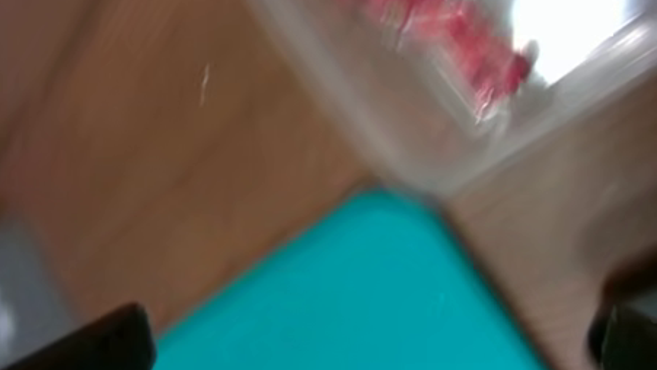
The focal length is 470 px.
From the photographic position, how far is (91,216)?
20.19 inches

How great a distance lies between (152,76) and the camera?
0.41 metres

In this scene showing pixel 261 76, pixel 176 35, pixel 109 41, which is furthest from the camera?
pixel 109 41

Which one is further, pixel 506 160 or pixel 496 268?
pixel 496 268

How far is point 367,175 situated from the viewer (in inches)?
12.89

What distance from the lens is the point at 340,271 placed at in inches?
14.12

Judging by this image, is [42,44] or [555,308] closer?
[555,308]

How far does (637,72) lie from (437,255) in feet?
0.53

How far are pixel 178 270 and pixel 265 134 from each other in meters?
0.18

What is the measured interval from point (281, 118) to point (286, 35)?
0.197 ft

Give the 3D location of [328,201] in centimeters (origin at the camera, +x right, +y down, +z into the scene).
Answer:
(0.1, 1.2, 35.1)

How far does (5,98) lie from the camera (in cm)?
48.4

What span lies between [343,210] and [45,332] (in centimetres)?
40.6

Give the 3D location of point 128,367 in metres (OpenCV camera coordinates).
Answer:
(-0.036, 0.033, 0.093)

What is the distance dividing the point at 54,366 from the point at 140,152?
398mm

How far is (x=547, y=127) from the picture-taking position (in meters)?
0.26

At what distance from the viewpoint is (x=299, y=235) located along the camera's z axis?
0.37m

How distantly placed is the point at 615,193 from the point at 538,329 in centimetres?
10.1

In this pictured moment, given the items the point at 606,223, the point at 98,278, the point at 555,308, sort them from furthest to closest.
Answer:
the point at 98,278, the point at 555,308, the point at 606,223

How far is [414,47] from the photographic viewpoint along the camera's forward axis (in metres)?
0.28

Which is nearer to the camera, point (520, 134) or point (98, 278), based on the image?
point (520, 134)

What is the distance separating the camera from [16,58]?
1.462ft

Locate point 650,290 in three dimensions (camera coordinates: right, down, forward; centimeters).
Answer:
(17.9, 5.9, 24.8)
